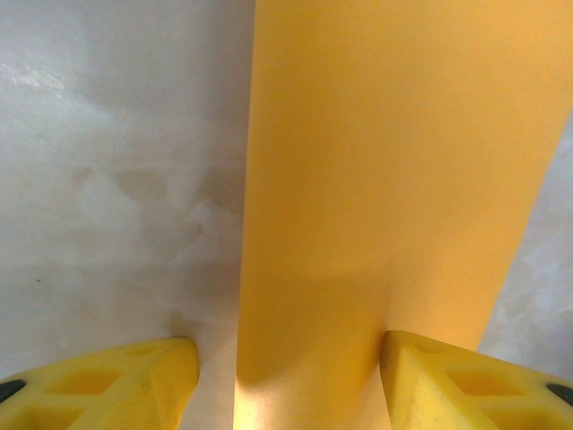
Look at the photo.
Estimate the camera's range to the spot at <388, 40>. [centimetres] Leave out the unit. 7.1
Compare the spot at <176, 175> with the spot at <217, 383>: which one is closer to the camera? spot at <176, 175>
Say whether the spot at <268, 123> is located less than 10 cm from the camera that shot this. yes
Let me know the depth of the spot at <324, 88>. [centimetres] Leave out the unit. 7.0
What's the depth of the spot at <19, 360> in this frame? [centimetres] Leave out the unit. 7.5
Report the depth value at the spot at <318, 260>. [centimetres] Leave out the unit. 8.2
